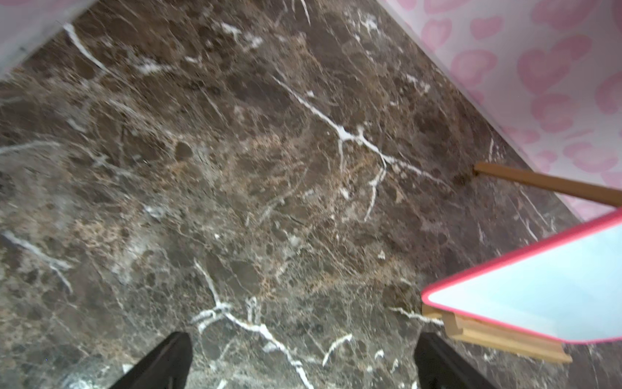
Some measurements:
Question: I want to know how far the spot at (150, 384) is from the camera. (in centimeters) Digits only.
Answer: 6.8

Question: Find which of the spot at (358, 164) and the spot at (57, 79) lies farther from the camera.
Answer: spot at (358, 164)

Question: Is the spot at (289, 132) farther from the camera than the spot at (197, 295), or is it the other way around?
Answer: spot at (289, 132)

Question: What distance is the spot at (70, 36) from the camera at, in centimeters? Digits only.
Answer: 20.9

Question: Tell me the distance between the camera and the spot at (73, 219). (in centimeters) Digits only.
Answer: 18.7

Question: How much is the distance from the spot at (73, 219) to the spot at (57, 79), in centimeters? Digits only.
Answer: 11.0

